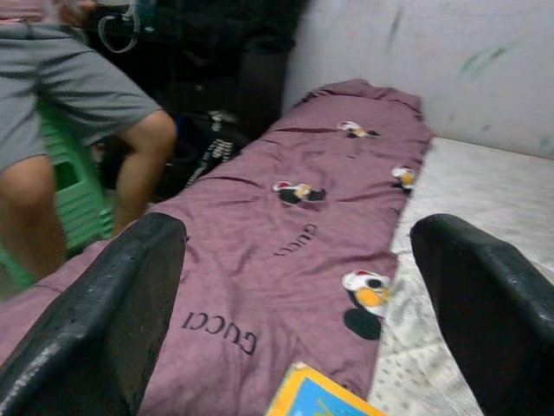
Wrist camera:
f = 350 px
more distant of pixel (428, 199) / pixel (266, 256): pixel (428, 199)
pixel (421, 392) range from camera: 43.6 centimeters
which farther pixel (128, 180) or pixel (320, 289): pixel (128, 180)
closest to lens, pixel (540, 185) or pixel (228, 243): pixel (228, 243)
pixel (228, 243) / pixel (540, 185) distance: 94.5 centimeters
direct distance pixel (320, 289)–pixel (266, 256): 11.5 centimeters
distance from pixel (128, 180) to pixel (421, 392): 91.4 centimeters
